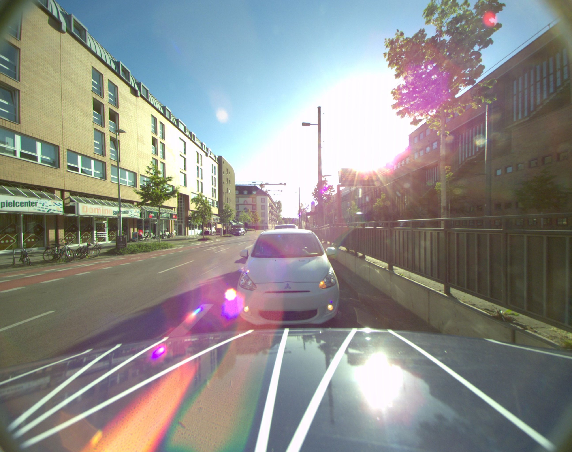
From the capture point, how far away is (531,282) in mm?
1615

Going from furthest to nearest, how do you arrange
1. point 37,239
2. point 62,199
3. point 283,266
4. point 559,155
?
point 559,155 → point 62,199 → point 37,239 → point 283,266

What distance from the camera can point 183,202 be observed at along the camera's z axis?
34975 millimetres

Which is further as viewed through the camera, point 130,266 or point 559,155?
point 559,155

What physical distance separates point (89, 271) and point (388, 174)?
59.5 m

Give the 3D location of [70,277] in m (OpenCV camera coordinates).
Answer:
(-8.21, 1.88, 7.63)

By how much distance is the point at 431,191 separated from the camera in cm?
4037

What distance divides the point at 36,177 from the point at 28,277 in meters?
10.8

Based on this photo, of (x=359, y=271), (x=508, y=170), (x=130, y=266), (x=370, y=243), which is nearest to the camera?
(x=370, y=243)

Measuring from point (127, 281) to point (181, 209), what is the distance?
32.3 m

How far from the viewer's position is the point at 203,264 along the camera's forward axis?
956 cm

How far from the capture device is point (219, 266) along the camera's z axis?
8.81 meters

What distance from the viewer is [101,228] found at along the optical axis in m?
19.7

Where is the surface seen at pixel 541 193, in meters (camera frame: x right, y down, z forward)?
(23.75, -3.26, 18.78)

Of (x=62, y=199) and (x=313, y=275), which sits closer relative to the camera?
(x=313, y=275)

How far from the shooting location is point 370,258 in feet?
16.0

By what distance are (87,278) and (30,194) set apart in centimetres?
1264

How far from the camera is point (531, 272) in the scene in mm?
1649

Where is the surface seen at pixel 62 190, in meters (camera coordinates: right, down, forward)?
(-17.58, -2.92, 15.71)

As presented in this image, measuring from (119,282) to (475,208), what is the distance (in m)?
39.8

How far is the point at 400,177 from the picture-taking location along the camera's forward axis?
48.7 meters

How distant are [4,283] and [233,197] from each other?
5547cm

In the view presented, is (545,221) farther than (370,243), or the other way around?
(545,221)
